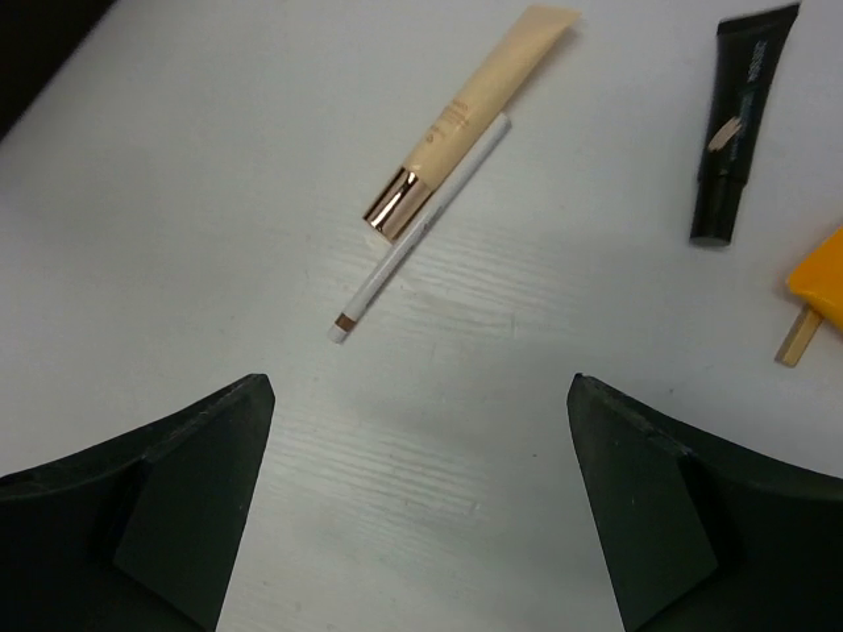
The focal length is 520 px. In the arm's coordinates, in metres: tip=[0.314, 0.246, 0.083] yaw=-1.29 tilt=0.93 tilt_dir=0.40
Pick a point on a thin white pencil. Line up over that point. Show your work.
Thin white pencil: at (461, 174)
Going straight down, the gripper lands at: (448, 373)
Gap right in the image: about 0.007 m
Gap up in the image: about 0.087 m
Image right, in the arm's axes = (cos(yaw), sin(yaw)) = (cos(-1.29), sin(-1.29)) = (0.277, -0.961)
Image up, in the arm's axes = (-sin(yaw), cos(yaw)) = (0.961, 0.277)
Move = gap right * image right + gap up * image up = 0.007 * (0.277, -0.961) + 0.087 * (0.961, 0.277) = (0.086, 0.017) m
New position = tip + move = (0.314, 0.246) + (0.086, 0.017) = (0.400, 0.263) m
Distance to move = sqrt(0.086^2 + 0.017^2) = 0.088 m
Lined up before moving (within 0.02 m)? 0.088 >= 0.02, so no
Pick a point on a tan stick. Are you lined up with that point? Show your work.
Tan stick: at (809, 319)
Going straight down, the gripper lands at: (448, 373)
Gap right in the image: about 0.145 m
Gap up in the image: about 0.022 m
Image right, in the arm's axes = (cos(yaw), sin(yaw)) = (cos(-1.29), sin(-1.29)) = (0.277, -0.961)
Image up, in the arm's axes = (-sin(yaw), cos(yaw)) = (0.961, 0.277)
Move = gap right * image right + gap up * image up = 0.145 * (0.277, -0.961) + 0.022 * (0.961, 0.277) = (0.061, -0.133) m
New position = tip + move = (0.314, 0.246) + (0.061, -0.133) = (0.375, 0.113) m
Distance to move = sqrt(0.061^2 + (-0.133)^2) = 0.146 m
Lined up (within 0.02 m)? 0.146 >= 0.02, so no
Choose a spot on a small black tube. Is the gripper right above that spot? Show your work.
Small black tube: at (751, 40)
Going straight down, the gripper lands at: (448, 373)
Gap right in the image: about 0.123 m
Gap up in the image: about 0.132 m
Image right, in the arm's axes = (cos(yaw), sin(yaw)) = (cos(-1.29), sin(-1.29)) = (0.277, -0.961)
Image up, in the arm's axes = (-sin(yaw), cos(yaw)) = (0.961, 0.277)
Move = gap right * image right + gap up * image up = 0.123 * (0.277, -0.961) + 0.132 * (0.961, 0.277) = (0.161, -0.082) m
New position = tip + move = (0.314, 0.246) + (0.161, -0.082) = (0.475, 0.164) m
Distance to move = sqrt(0.161^2 + (-0.082)^2) = 0.181 m
Lined up (within 0.02 m)? 0.181 >= 0.02, so no
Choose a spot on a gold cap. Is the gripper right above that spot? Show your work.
Gold cap: at (405, 194)
Going straight down, the gripper lands at: (448, 373)
Gap right in the image: about -0.016 m
Gap up in the image: about 0.078 m
Image right, in the arm's axes = (cos(yaw), sin(yaw)) = (cos(-1.29), sin(-1.29)) = (0.277, -0.961)
Image up, in the arm's axes = (-sin(yaw), cos(yaw)) = (0.961, 0.277)
Move = gap right * image right + gap up * image up = -0.016 * (0.277, -0.961) + 0.078 * (0.961, 0.277) = (0.071, 0.037) m
New position = tip + move = (0.314, 0.246) + (0.071, 0.037) = (0.385, 0.283) m
Distance to move = sqrt(0.071^2 + 0.037^2) = 0.080 m
Lined up (within 0.02 m)? 0.080 >= 0.02, so no
